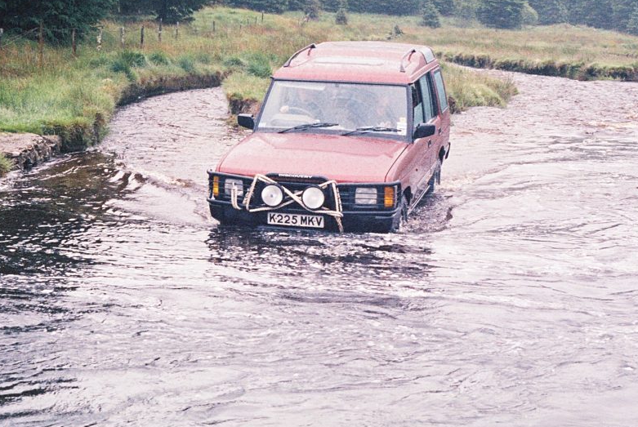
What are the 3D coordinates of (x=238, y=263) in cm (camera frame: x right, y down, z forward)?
(-82, 50, 930)

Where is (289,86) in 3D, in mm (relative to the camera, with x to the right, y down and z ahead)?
(-352, -1525, 11011)

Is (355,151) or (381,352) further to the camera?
(355,151)

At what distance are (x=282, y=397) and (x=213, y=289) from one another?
2.58 m

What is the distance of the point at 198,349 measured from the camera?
682 cm

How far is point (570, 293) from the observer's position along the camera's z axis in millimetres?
8544

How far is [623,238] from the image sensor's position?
1084 centimetres

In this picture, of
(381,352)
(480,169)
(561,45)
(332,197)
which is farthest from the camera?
(561,45)

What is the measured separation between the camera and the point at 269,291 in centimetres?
832

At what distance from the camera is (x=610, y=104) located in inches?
1162

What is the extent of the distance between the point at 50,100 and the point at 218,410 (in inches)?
556

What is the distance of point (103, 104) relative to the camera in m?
20.5

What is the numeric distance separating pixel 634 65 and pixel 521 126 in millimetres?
24979

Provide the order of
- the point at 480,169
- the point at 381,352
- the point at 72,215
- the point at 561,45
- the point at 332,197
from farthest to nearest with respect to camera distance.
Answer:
1. the point at 561,45
2. the point at 480,169
3. the point at 72,215
4. the point at 332,197
5. the point at 381,352

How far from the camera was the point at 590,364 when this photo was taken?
264 inches

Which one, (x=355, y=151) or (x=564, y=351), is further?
(x=355, y=151)

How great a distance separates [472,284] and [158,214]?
4632 millimetres

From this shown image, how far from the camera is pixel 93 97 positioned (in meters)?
20.4

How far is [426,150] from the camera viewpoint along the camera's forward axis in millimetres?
11469

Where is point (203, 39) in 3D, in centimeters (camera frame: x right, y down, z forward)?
(-540, -810, 4292)

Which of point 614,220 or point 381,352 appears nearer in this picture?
point 381,352

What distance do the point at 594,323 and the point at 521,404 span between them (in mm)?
2001

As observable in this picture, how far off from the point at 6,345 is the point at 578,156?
13504mm
